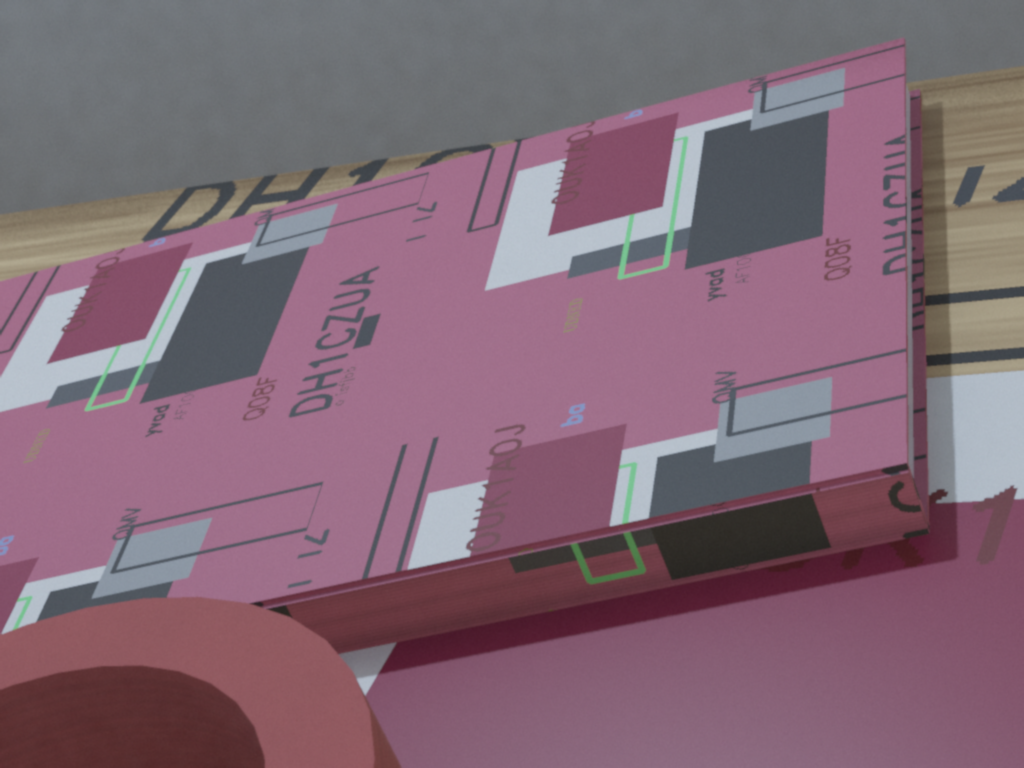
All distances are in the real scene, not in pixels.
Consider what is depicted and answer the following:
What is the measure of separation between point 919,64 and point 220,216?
0.894 feet

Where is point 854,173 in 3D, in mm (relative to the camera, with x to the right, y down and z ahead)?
(60, -37, 412)

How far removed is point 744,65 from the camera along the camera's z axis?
73.8 cm

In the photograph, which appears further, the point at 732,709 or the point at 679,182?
the point at 679,182

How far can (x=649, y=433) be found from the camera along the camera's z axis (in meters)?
0.366

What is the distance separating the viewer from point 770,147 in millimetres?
432

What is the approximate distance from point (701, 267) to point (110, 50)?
47.4cm

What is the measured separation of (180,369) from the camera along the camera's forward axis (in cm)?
44.4

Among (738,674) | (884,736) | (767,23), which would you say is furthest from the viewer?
(767,23)

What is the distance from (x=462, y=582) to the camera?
1.172ft

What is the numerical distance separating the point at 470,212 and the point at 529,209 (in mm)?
14

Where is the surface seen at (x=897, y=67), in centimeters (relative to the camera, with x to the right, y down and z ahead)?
(7.3, -6.0, 44.1)

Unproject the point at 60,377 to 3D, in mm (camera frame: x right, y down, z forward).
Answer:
(-89, -1, 460)

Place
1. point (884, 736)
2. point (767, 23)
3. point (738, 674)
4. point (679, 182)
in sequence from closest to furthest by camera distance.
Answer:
point (884, 736) → point (738, 674) → point (679, 182) → point (767, 23)

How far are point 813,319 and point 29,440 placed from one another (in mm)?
156

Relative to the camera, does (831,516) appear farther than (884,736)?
Yes

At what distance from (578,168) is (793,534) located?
13.1 cm

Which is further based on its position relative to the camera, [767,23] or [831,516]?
[767,23]

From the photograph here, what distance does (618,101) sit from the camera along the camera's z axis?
76.5 cm

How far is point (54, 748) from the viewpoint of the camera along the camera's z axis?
30.8 centimetres

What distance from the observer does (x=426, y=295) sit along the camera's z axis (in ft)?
1.419

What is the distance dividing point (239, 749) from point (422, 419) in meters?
0.110

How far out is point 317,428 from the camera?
0.405 metres
